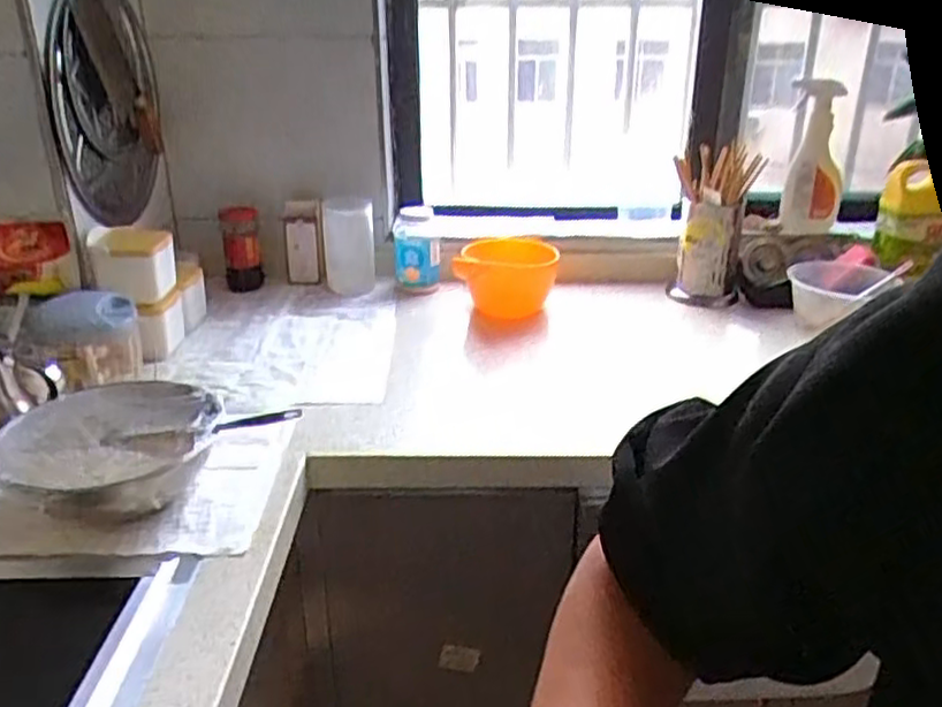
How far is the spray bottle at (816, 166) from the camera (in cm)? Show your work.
Edges: (824, 78), (806, 235)
Real size ≈ 28.1 cm
Size in the image = sqrt((824 - 806)^2 + (235 - 78)^2) = 158 px
Focal length ≈ 810 px
Depth = focal length * real size / size in the image = 810 * 28.1 / 158 = 144.1 cm
